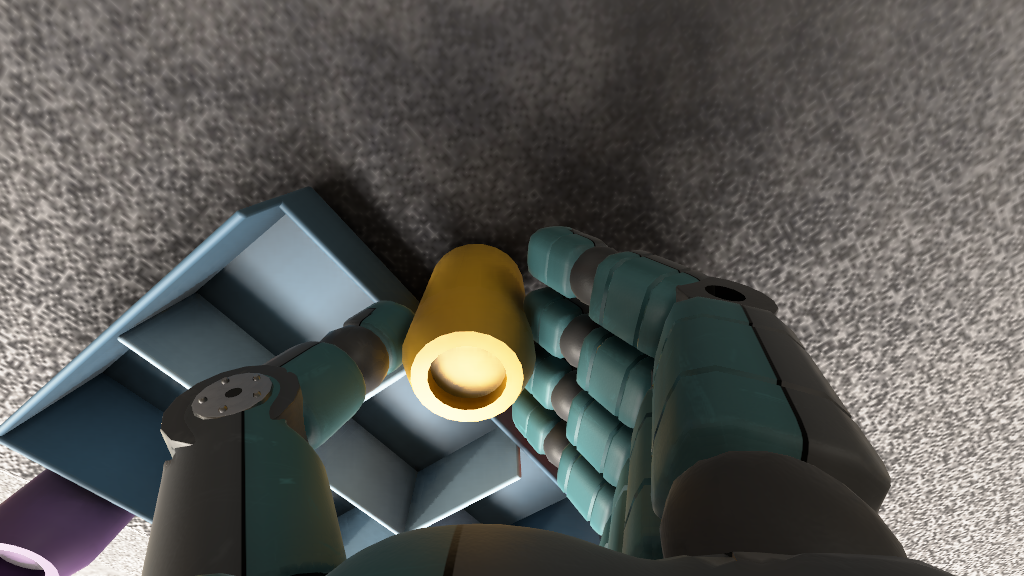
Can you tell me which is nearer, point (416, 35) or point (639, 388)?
point (639, 388)

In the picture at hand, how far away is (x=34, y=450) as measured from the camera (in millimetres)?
193

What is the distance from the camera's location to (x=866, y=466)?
0.156 feet

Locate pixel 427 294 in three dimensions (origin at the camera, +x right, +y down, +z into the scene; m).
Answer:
(-0.038, 0.003, 0.163)

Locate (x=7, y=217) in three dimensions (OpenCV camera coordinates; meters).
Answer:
(-0.276, -0.039, 0.197)

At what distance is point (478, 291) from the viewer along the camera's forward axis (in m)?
0.148

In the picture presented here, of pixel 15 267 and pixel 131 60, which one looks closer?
pixel 131 60

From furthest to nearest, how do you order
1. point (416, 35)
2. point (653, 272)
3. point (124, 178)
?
point (124, 178)
point (416, 35)
point (653, 272)

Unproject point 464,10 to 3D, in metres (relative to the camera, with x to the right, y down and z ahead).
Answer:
(-0.022, -0.127, 0.165)

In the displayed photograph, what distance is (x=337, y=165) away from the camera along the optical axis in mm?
191

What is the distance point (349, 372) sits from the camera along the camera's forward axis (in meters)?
0.125

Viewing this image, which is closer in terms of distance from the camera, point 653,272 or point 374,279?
point 653,272

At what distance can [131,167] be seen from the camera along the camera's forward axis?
0.619ft

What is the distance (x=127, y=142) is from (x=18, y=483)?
2127mm

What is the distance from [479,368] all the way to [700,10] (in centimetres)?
19.2

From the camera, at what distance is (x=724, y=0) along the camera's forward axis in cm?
16.7

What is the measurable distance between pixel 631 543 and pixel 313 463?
0.078 meters

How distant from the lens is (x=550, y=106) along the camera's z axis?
0.183 m

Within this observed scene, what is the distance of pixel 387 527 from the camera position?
23.5cm

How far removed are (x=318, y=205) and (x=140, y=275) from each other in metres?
0.126

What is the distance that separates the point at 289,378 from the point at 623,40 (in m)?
0.199

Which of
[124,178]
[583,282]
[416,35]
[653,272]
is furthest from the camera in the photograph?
[124,178]

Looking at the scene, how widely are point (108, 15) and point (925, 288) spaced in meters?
0.472
